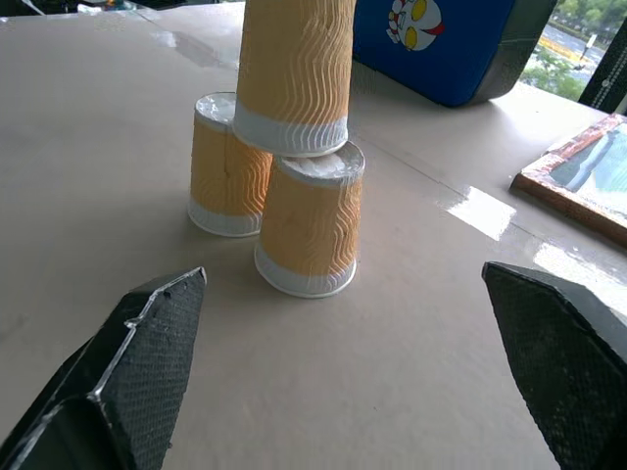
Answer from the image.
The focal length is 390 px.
Nearer to camera: the surface at 144,206, or the surface at 481,100?
a) the surface at 144,206
b) the surface at 481,100
a) the surface at 144,206
Nearer to camera: the surface at 234,237, or the surface at 433,413?
a) the surface at 433,413
b) the surface at 234,237
a) the surface at 433,413
Would you say the surface at 20,295 sits under 400 mm away from the camera?
a) Yes
b) No
a) Yes
Where along the depth axis is the surface at 68,299, counting from the camera?
a) 148 mm
b) 95 mm
c) 61 mm
d) 230 mm
d) 230 mm
For this image, determine the depth of the surface at 143,264.
a) 135 mm
b) 255 mm
b) 255 mm
How far apart are the surface at 143,264 and the surface at 68,299 in real space, point to point?
a) 217 mm
b) 465 mm
c) 101 mm
d) 47 mm
d) 47 mm
